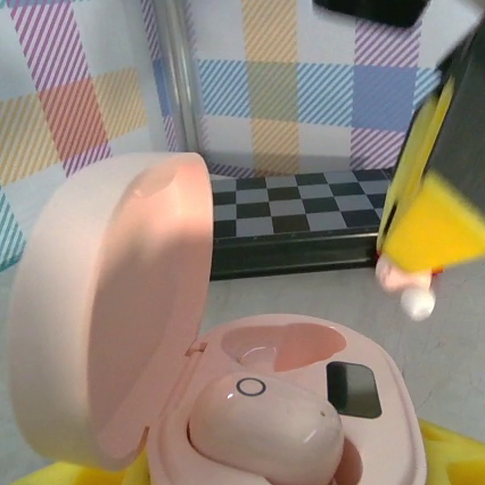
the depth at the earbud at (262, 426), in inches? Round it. 3 in
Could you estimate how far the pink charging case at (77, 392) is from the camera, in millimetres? 61 mm
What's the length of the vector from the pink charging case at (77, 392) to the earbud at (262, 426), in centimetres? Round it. 3 cm
